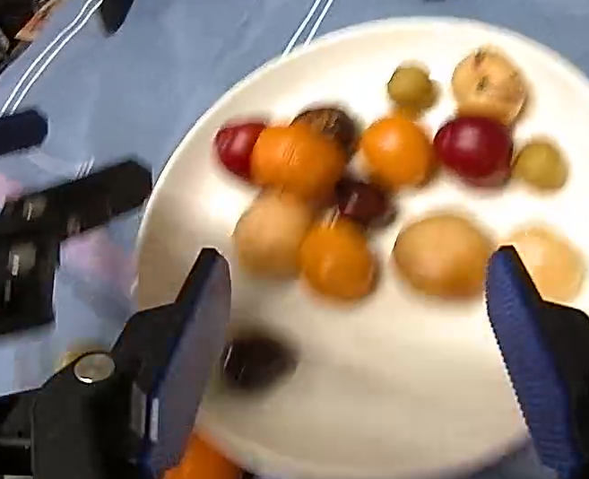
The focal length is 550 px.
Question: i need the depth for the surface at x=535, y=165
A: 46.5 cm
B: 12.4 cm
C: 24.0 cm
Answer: C: 24.0 cm

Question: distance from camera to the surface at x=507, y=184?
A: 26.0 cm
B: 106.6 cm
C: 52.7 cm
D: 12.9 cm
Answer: A: 26.0 cm

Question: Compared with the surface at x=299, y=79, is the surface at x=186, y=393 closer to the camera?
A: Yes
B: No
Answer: A: Yes

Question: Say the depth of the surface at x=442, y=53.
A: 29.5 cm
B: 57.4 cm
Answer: A: 29.5 cm

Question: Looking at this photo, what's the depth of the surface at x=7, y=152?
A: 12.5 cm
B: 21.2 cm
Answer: B: 21.2 cm

